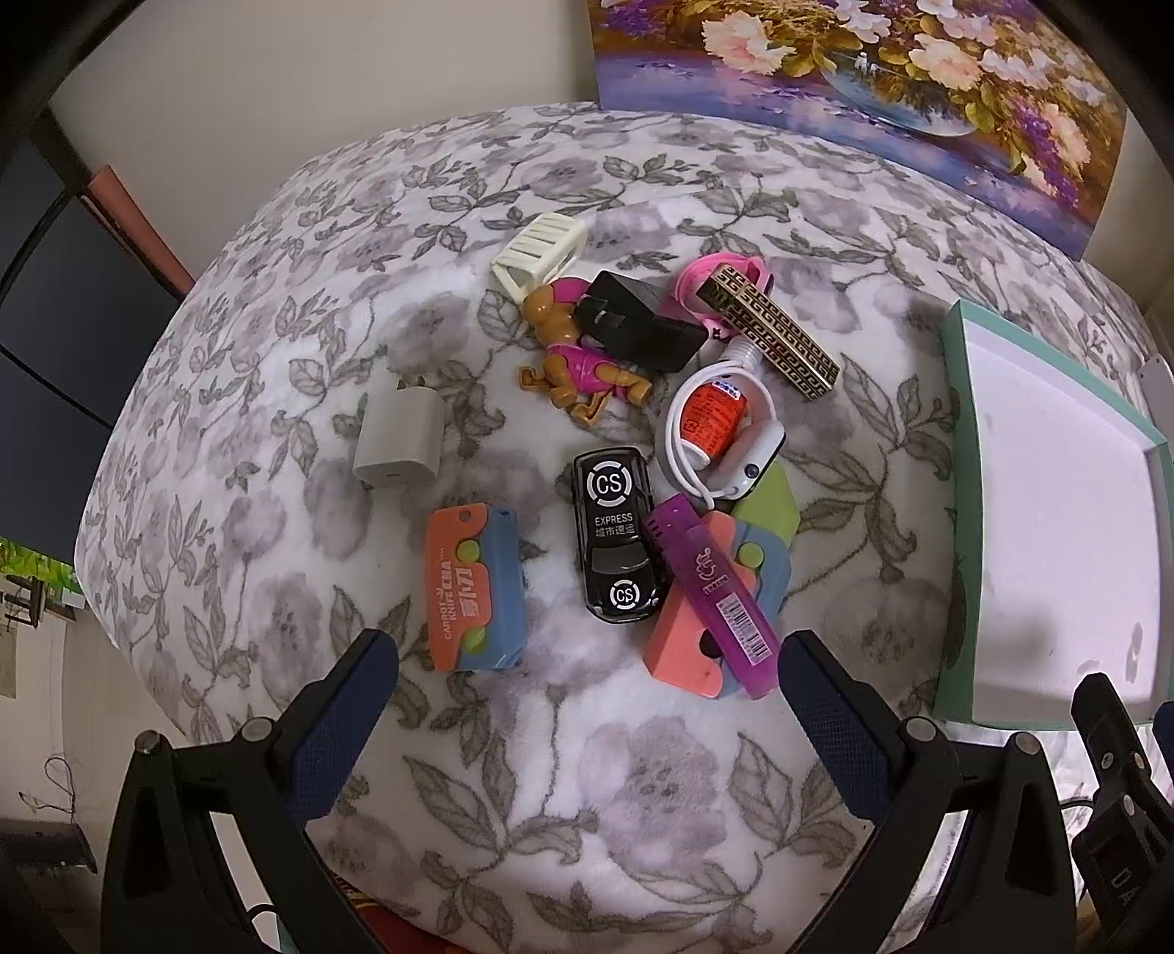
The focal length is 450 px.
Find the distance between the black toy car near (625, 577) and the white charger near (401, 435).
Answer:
122 millimetres.
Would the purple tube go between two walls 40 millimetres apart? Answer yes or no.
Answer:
Yes.
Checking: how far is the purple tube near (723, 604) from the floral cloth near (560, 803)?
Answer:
108 millimetres.
